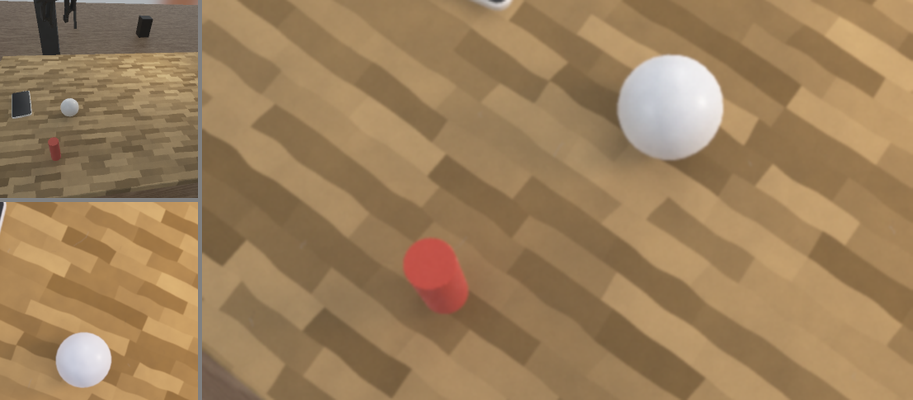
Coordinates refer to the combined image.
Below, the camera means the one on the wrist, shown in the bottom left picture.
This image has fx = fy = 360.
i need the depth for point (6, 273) ~18.6 inches
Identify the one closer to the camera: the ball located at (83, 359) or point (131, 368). The ball located at (83, 359)
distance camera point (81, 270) ~19.0 inches
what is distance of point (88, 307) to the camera ~18.9 inches
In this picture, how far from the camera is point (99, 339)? ~17.1 inches
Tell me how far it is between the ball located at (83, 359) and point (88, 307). ~3.6 inches
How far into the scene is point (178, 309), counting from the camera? ~19.4 inches
